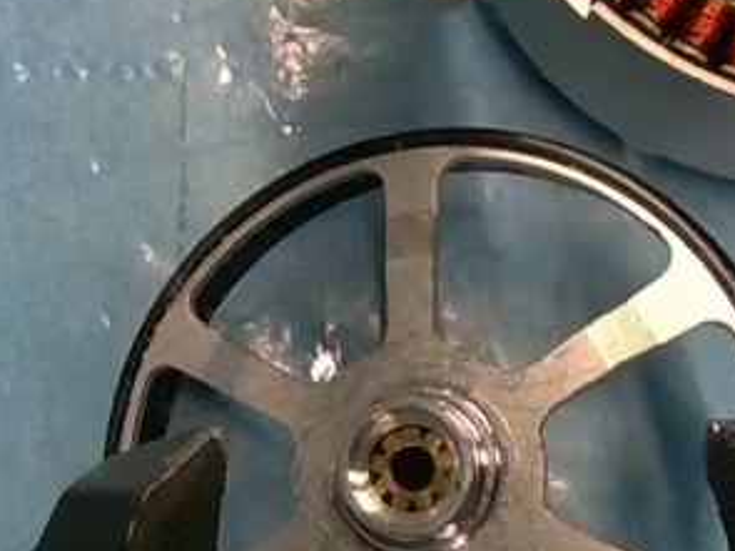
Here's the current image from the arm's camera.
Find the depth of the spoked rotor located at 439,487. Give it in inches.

4.2

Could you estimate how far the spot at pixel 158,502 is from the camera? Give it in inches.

3.2

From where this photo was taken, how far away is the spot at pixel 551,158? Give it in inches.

5.1

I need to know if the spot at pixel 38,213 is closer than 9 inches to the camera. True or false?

True

